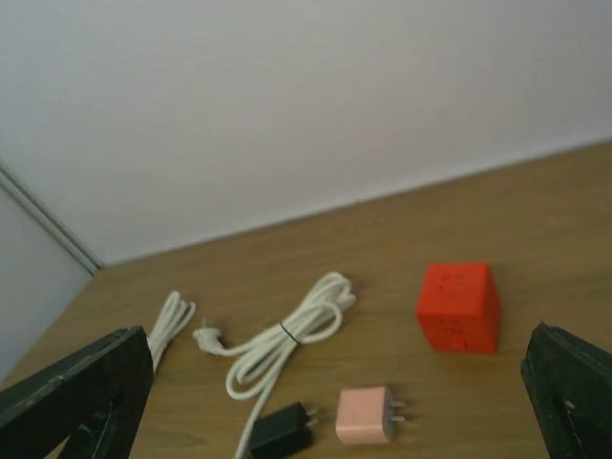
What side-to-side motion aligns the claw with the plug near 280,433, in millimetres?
Estimate: 50 mm left.

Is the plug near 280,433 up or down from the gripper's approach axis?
You'd move down.

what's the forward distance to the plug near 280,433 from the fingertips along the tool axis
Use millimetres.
Close to 162 mm.

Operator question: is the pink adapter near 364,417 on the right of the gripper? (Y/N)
Y

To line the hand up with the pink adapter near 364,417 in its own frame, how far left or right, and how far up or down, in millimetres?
You'd move 22 mm right and 234 mm down.

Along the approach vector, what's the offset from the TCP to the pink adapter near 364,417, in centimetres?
Close to 15.6 cm.

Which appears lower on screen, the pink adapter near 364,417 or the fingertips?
The pink adapter near 364,417 is lower in the image.

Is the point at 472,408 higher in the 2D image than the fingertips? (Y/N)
N.

